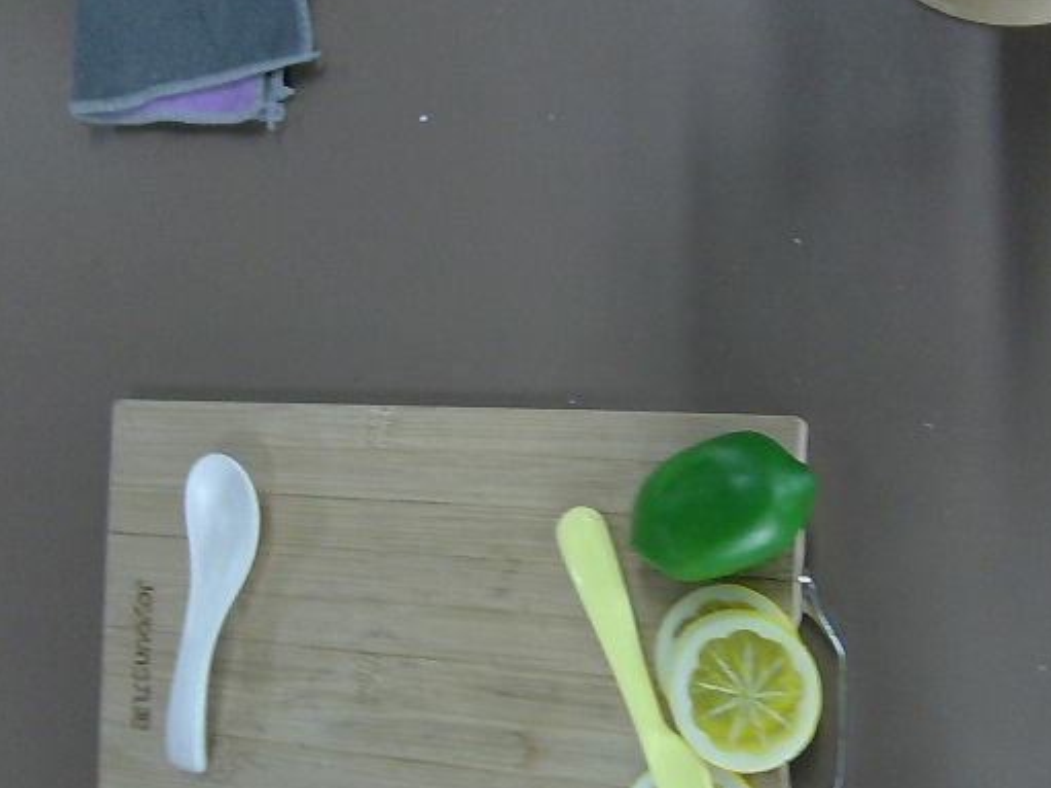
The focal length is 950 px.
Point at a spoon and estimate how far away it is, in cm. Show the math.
Location: (223, 515)
Edges: (201, 773), (226, 457)
Apparent span = √((226 − 201)² + (773 − 457)²) = 317 px
Physical span ≈ 14.6 cm
Depth = focal length × physical span ÷ apparent span = 950 × 14.6 ÷ 317 = 43.8 cm
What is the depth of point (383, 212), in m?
0.440
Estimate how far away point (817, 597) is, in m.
0.383
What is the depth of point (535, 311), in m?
0.420
